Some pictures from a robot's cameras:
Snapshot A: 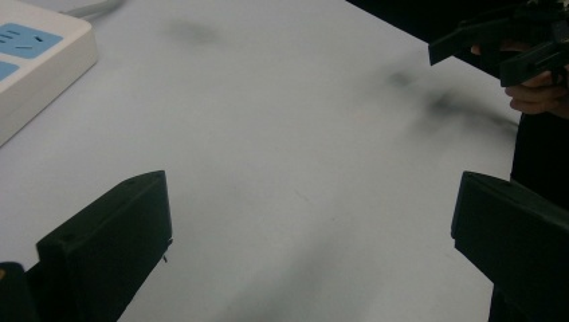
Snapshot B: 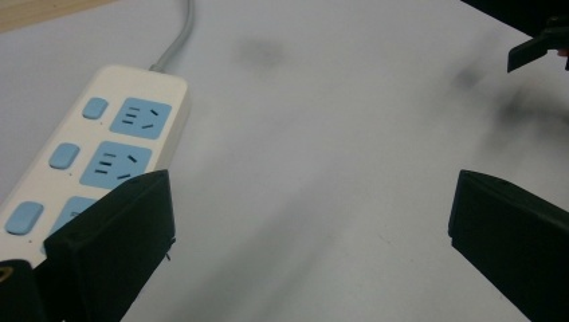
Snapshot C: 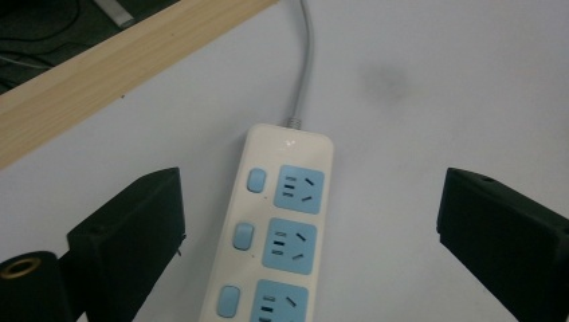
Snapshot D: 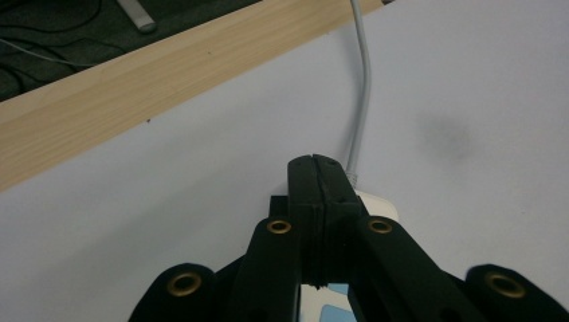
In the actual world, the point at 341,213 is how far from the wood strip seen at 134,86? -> The wood strip seen at 134,86 lies at a distance from the point at 341,213 of about 26.0 cm.
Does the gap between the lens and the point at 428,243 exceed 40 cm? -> No
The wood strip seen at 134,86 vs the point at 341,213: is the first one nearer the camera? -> No
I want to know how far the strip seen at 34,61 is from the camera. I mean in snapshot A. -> The z-distance from the camera to the strip seen at 34,61 is 17.2 cm.
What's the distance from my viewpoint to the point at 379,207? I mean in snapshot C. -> The distance between the camera and the point at 379,207 comes out to 24.9 cm.
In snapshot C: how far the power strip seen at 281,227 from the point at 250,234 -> Taking depth into account, the power strip seen at 281,227 and the point at 250,234 are 2.2 cm apart.
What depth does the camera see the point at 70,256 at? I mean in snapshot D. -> Seen from the camera, the point at 70,256 lies at a depth of 18.6 cm.
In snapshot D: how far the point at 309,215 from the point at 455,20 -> The point at 309,215 and the point at 455,20 are 36.6 cm apart.
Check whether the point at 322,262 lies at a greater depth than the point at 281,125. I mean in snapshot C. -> No
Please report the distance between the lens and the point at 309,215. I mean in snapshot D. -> The camera is separated from the point at 309,215 by 7.8 cm.
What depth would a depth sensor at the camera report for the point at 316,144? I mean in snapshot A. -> The point at 316,144 lies at roughly 24.3 cm from the camera.
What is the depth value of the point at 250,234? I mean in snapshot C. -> The depth of the point at 250,234 is 20.2 cm.
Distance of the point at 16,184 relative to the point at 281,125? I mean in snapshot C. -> A straight line from the point at 281,125 to the point at 16,184 would be 22.4 cm long.
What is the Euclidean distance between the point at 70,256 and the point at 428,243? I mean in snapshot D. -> In the real scene, the point at 70,256 and the point at 428,243 are separated by 25.0 cm, point to point.
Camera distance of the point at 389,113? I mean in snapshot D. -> The point at 389,113 is at a depth of 26.7 cm.
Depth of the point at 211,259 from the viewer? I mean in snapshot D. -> The image puts the point at 211,259 at a depth of 19.5 cm.
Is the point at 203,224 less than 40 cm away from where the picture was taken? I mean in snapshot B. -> Yes
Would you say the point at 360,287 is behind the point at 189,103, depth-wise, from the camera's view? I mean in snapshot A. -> No
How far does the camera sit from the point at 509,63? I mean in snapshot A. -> The point at 509,63 appears at a camera distance of 23.5 cm.
